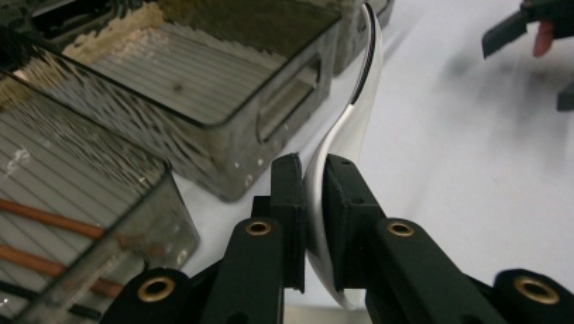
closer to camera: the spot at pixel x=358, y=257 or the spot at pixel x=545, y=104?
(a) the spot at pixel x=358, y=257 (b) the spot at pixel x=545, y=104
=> (a) the spot at pixel x=358, y=257
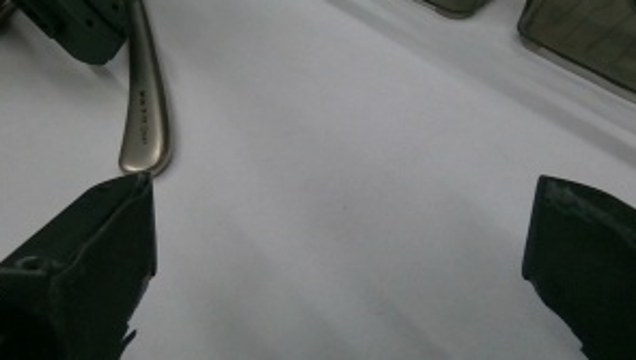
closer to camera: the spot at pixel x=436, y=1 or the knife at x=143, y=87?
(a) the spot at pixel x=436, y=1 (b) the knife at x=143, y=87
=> (b) the knife at x=143, y=87
